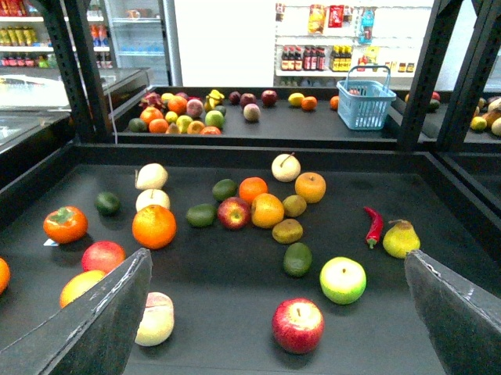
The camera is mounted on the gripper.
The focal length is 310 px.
fingertip advance needed to reach the red apple at column 298, row 324: 0.240 meters.
the red apple at column 298, row 324 lateral offset from the jaws: Right 0.066 meters.
fingers-to-red apple at column 298, row 324 vertical offset, tool frame: Down 0.354 meters.
